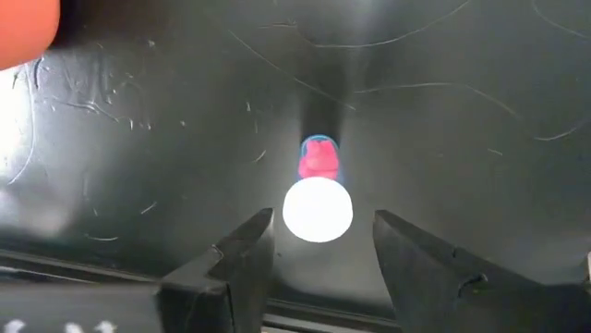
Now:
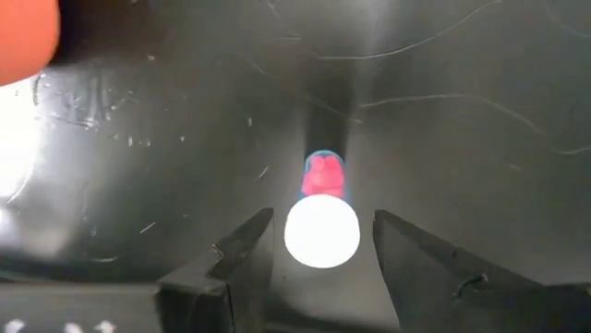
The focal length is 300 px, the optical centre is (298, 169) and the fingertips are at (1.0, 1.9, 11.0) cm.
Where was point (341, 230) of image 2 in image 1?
[336, 209]
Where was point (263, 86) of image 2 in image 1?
[260, 73]
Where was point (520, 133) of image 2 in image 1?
[503, 121]
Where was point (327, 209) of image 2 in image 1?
[322, 192]
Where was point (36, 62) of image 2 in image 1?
[37, 47]
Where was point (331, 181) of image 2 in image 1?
[327, 164]
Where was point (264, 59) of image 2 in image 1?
[261, 46]
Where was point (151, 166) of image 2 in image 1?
[152, 148]
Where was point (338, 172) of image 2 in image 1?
[333, 156]
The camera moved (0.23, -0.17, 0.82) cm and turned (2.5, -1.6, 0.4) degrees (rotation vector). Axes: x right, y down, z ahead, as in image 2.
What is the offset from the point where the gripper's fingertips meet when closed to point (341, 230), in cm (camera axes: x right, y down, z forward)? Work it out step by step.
Same point in image 1: (336, 209)
Lens distortion: small
Corrected for the turn = (336, 209) rotated by (-2.5, 1.6, -0.4) degrees = (345, 222)
Shift in y = 222 - 230 = -8 px, too small to triangulate
Depth ~ 11.3 cm
Right of the camera = (x - centre x) * depth / focal length = (341 - 298) * 11.3 / 300 = 1.6 cm
Down from the camera = (y - centre y) * depth / focal length = (230 - 169) * 11.3 / 300 = 2.3 cm
From the fingertips = (right, down, depth) - fingertips = (1.6, 2.3, 11.3) - (1.0, 1.9, 11.0) = (0.6, 0.4, 0.3) cm
If I closed now, would that point be between the fingertips? yes
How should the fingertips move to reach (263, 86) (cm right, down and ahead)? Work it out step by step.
Same point in image 1: (260, 73)
Lens distortion: small
Corrected for the turn = (260, 73) rotated by (-2.5, 1.6, -0.4) degrees = (268, 88)
Shift in x = 268 - 263 = 5 px, too small to triangulate
Depth ~ 15.1 cm
Right of the camera = (x - centre x) * depth / focal length = (263 - 298) * 15.1 / 300 = -1.8 cm
Down from the camera = (y - centre y) * depth / focal length = (86 - 169) * 15.1 / 300 = -4.2 cm
From the fingertips = (right, down, depth) - fingertips = (-1.8, -4.2, 15.1) - (1.0, 1.9, 11.0) = (-2.8, -6.1, 4.1) cm
If I closed now, would that point be between the fingertips? no
